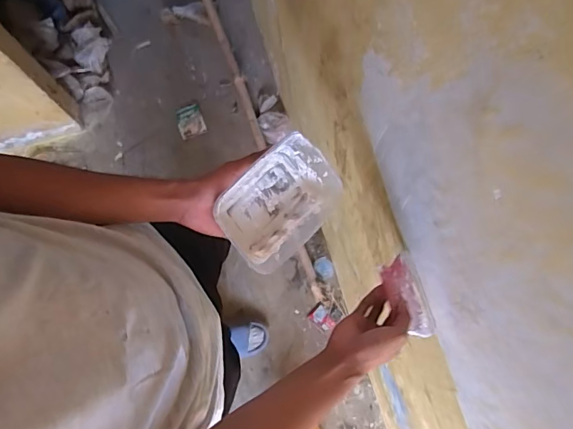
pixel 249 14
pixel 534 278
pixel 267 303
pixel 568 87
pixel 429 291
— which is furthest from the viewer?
pixel 249 14

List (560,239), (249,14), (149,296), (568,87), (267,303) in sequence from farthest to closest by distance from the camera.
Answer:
(249,14)
(267,303)
(149,296)
(560,239)
(568,87)

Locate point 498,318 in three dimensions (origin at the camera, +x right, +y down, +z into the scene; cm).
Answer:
(21.8, 10.8, 46.5)

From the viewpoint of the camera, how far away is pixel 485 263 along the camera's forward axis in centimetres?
45.8

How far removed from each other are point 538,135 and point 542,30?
0.07 metres

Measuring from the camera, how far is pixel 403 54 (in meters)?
0.51

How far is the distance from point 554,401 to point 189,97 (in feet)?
4.72

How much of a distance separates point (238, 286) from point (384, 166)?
0.88 metres

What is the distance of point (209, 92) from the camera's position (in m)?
1.57

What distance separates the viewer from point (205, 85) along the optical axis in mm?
1563

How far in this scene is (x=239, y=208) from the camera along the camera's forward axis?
1.909 ft

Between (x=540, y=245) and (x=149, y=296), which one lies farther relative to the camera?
(x=149, y=296)

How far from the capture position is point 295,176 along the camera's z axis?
62.1 centimetres

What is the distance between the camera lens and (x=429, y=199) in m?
0.55

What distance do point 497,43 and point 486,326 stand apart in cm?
30.5

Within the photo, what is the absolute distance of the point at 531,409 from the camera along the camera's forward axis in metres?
0.45

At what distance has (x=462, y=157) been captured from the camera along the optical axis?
17.27 inches

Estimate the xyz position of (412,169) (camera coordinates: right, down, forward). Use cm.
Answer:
(16.1, -5.7, 57.4)

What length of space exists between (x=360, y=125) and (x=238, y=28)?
1153 mm

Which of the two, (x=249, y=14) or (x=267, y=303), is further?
(x=249, y=14)

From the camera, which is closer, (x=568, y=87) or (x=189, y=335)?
(x=568, y=87)

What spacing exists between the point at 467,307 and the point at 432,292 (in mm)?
90

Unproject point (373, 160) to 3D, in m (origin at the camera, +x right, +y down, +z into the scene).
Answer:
(0.141, -0.088, 0.726)
